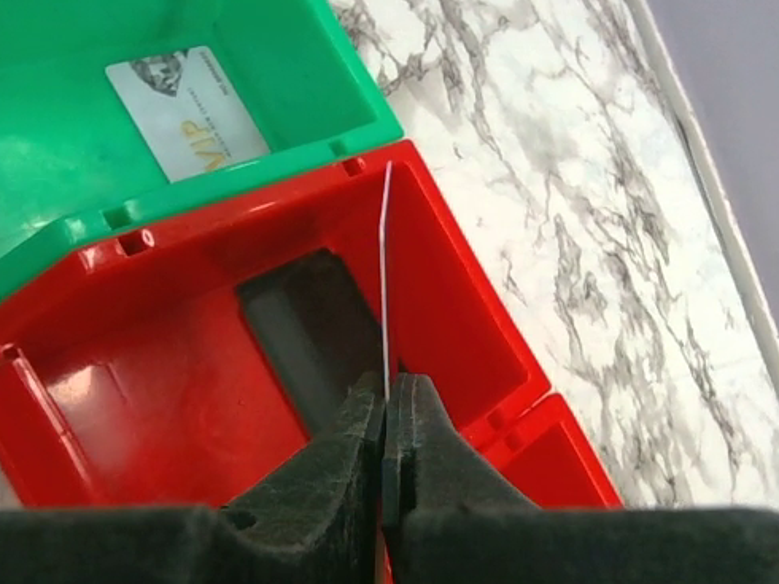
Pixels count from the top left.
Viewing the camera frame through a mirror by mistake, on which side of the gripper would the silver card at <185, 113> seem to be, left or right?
Right.

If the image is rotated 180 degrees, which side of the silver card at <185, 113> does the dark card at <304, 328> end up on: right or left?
Left.

